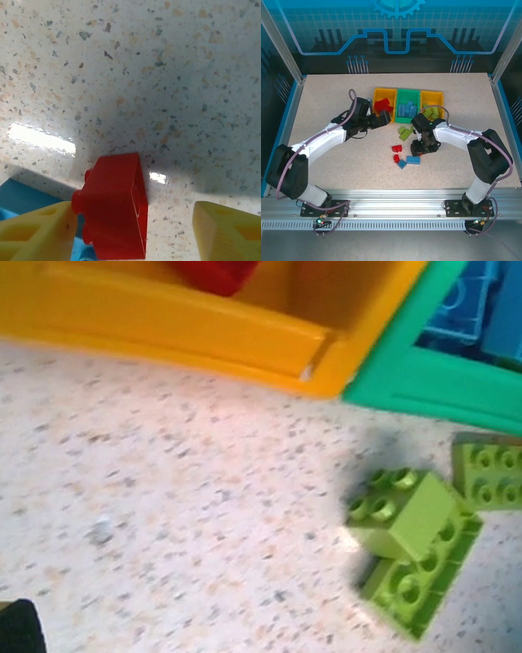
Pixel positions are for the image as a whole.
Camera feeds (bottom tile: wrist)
Only counting the approach direction, the green bin located at (442, 388) is forward of the fingertip plane by 144 mm.
To be in line with the green bin located at (442, 388), the fingertips should slide 44 mm to the right.
